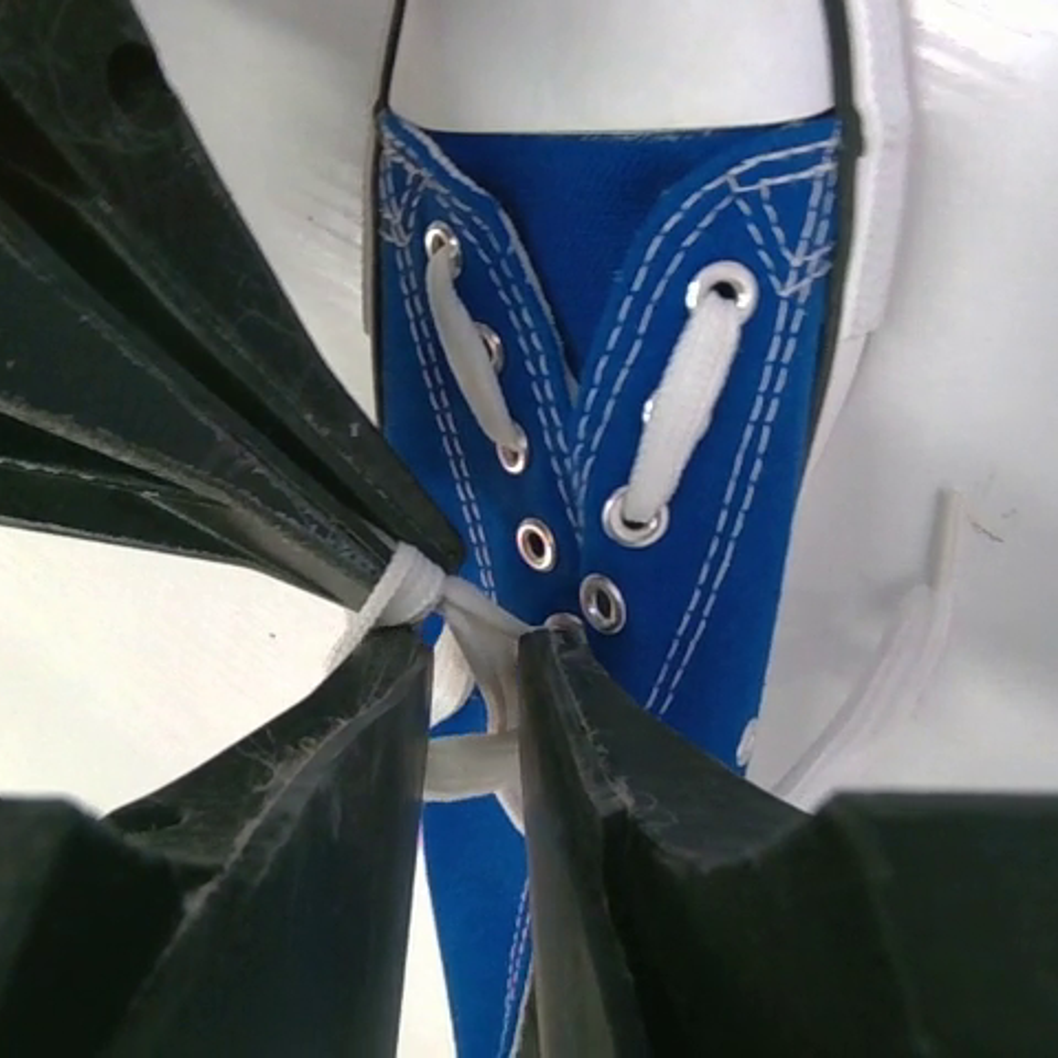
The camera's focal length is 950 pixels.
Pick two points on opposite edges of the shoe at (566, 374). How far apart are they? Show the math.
Actual size ≈ 8.2 cm
Edge pixels: (377, 367), (846, 385)
Size in pixels = √((846 − 377)² + (385 − 367)²) = 469 px
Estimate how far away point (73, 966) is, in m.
0.037
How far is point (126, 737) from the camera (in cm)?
30.3
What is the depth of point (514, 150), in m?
0.140
